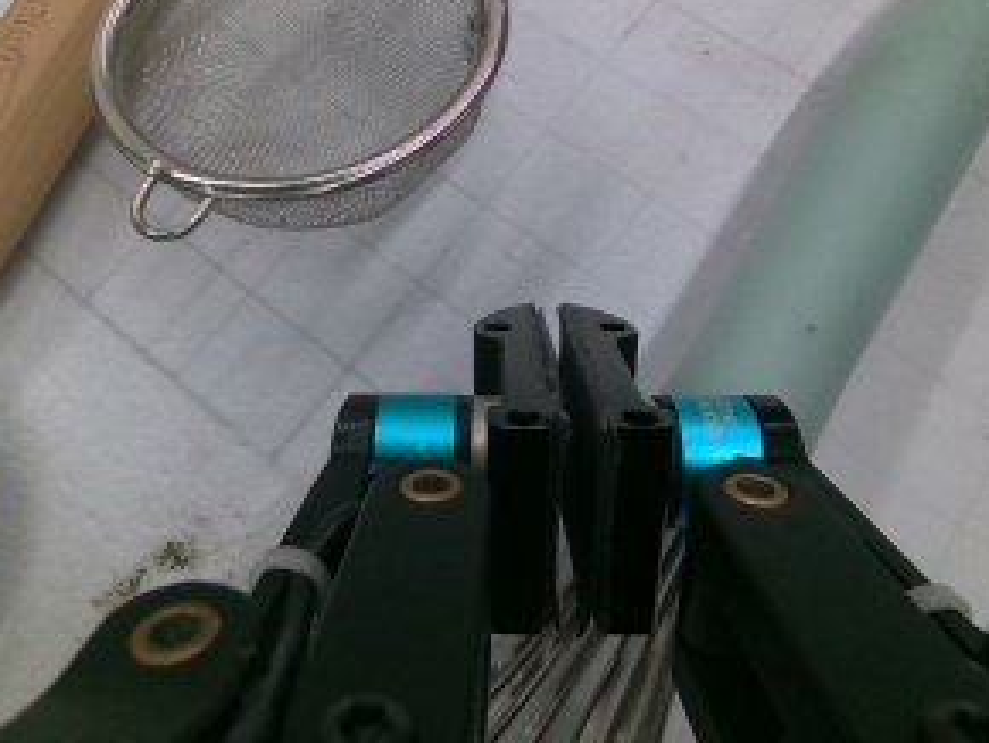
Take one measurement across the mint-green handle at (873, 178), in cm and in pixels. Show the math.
Actual size ~ 2.6 cm
Endpoints: (806, 142), (938, 214)
Size in pixels = sqrt((938 - 806)**2 + (214 - 142)**2) = 150 px
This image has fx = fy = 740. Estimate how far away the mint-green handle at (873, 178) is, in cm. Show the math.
Distance from the camera = focal length * actual size / size in pixels = 740 * 2.6 / 150 = 12.8 cm
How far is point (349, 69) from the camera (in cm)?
14.9
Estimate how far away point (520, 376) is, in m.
0.086
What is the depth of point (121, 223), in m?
0.141
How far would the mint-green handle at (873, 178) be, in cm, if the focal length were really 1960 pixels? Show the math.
Distance from the camera = focal length * actual size / size in pixels = 1960 * 2.6 / 150 = 34.0 cm
